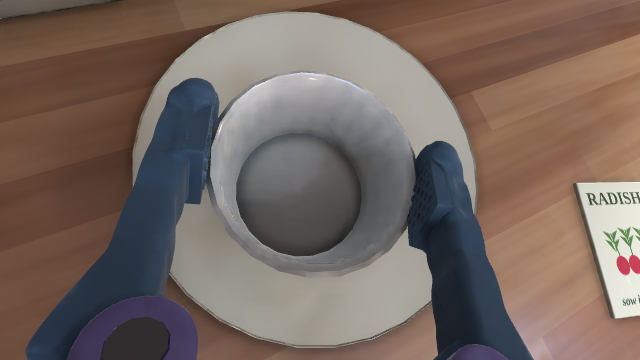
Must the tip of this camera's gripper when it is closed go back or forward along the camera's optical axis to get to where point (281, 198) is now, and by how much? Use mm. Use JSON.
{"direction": "forward", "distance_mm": 28}

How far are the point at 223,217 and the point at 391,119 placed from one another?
7.9 cm

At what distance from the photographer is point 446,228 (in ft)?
0.34

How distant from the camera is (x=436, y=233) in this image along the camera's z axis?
4.30 inches

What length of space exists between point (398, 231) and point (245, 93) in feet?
0.26

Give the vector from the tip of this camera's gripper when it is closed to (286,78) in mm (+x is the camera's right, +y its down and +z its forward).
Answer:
(-13, -26, 0)

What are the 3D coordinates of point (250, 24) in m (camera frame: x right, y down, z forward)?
(-0.051, -0.114, 0.242)

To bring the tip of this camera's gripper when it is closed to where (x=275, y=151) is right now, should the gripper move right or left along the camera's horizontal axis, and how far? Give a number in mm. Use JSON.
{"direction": "left", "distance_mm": 22}

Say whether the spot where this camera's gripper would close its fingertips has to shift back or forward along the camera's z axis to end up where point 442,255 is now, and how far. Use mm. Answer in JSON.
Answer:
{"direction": "back", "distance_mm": 33}

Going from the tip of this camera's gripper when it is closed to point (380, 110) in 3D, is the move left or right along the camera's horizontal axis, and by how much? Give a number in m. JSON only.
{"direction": "right", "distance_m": 0.026}

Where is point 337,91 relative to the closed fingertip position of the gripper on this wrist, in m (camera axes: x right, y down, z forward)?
(0.008, -0.024, 0.009)

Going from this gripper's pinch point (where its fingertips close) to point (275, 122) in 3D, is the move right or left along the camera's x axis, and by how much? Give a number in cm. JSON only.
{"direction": "left", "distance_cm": 2.1}

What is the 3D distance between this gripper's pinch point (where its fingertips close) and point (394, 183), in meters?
0.04

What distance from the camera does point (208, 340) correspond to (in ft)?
0.64

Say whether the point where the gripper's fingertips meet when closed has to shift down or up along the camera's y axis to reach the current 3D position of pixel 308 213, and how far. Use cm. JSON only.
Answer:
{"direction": "down", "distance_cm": 3.1}

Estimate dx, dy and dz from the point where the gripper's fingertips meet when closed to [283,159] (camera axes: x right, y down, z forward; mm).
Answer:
(-18, 4, 34)

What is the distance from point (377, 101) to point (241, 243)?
8.0 cm

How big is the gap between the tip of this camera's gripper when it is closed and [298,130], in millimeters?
40

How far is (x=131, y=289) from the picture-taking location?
2.37 inches

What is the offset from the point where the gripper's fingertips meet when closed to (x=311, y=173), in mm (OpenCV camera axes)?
(-4, 12, 35)
